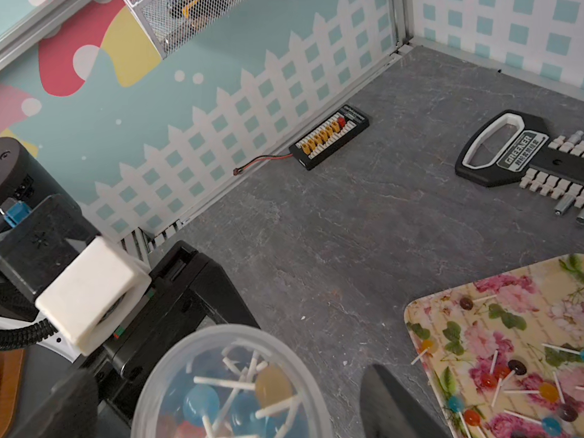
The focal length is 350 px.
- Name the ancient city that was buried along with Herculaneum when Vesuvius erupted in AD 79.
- Pompeii
- distance from camera to the surface at 23,107?
- Approximately 49.6 cm.
- I want to know how far the floral tray at 432,329 is from the camera.
- Approximately 48.2 cm.
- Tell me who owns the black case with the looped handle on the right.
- Can't tell from the photo.
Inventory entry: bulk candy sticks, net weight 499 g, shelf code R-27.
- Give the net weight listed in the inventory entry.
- 499 g
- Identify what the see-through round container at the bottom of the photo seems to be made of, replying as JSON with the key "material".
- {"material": "plastic"}
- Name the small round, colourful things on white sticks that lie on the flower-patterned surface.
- They look like lollipops.
